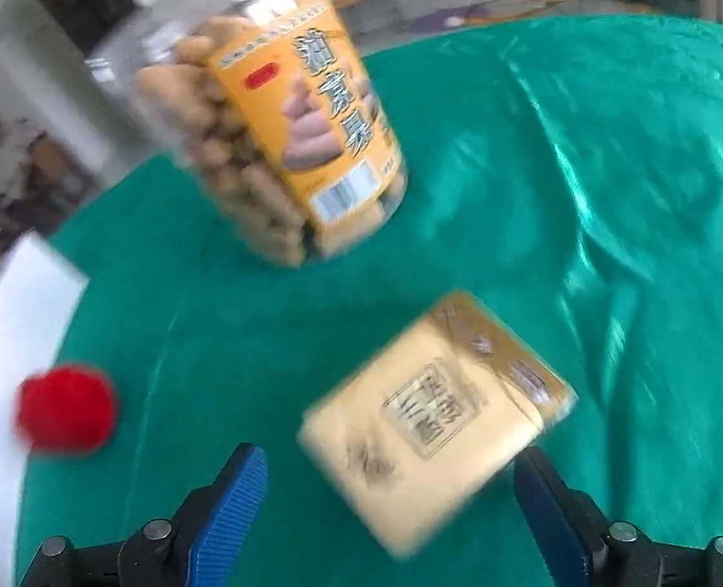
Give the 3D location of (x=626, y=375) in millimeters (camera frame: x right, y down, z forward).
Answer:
(88, 25, 108)

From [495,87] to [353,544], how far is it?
279 mm

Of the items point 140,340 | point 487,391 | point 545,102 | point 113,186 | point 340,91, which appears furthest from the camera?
point 113,186

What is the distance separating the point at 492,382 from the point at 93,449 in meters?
0.24

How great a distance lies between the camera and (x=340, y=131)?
159 mm

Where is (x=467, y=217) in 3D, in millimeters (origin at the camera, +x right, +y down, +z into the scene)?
(48, -36, 176)

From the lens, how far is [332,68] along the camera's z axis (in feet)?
0.47

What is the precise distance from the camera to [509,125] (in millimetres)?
206

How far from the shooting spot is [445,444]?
89mm

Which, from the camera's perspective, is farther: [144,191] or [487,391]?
[144,191]

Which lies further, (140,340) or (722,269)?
(140,340)

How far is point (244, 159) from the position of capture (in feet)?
0.53

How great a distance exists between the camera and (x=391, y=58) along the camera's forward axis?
0.34m

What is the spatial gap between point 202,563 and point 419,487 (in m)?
0.05

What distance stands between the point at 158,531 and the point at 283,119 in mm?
146

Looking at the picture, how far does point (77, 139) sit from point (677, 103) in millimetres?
4581

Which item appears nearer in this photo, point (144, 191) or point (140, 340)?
point (140, 340)

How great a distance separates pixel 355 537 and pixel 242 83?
171 millimetres

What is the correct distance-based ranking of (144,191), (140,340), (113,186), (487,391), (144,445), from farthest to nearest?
(113,186) → (144,191) → (140,340) → (144,445) → (487,391)

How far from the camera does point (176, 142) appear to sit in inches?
6.19

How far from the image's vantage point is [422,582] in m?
0.10

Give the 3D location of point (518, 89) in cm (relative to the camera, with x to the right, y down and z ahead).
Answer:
(10.3, -14.3, 22.8)

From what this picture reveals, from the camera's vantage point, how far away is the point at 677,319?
109 mm
